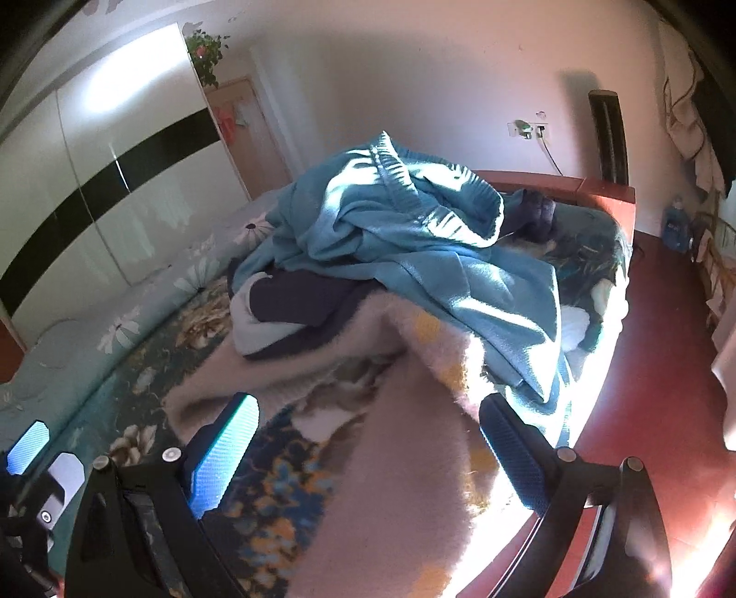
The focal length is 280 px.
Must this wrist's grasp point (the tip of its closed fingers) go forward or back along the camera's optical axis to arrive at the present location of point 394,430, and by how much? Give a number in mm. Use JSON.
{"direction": "forward", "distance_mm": 46}

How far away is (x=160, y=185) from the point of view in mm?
1331

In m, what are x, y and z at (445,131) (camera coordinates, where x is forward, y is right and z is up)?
(1.497, 0.518, 1.201)

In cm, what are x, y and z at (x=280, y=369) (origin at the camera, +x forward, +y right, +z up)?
(22.8, -7.2, -4.5)

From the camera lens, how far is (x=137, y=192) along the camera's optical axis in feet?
4.082

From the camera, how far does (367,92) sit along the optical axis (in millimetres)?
1681

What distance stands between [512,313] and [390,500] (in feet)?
0.482

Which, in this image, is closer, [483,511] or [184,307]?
[483,511]

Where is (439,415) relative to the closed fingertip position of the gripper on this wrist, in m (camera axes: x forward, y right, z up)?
(0.042, 0.047, -0.028)

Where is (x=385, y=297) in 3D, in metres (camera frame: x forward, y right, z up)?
(0.194, 0.014, 0.013)

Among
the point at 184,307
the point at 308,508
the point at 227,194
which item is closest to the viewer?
the point at 308,508

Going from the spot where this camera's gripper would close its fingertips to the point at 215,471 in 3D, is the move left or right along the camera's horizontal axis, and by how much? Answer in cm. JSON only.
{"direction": "left", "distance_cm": 4.8}

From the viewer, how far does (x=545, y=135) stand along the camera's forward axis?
41.24 inches

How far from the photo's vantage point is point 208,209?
1610 millimetres

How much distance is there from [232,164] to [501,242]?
195.9 cm

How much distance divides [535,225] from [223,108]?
12.542 ft

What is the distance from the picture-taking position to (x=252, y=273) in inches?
12.96

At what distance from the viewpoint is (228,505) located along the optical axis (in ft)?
0.560

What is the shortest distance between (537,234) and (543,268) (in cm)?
9.2

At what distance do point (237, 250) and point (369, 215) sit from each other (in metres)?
0.561

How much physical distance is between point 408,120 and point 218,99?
258.5cm

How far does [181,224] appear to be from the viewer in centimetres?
152.4

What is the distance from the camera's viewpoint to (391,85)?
150.1 cm

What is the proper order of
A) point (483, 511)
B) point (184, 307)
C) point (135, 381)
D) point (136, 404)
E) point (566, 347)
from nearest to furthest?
point (483, 511) < point (566, 347) < point (136, 404) < point (135, 381) < point (184, 307)

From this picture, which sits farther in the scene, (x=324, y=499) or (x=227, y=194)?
(x=227, y=194)

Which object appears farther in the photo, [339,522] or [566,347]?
[566,347]

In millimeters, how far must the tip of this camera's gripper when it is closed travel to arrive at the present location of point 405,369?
90
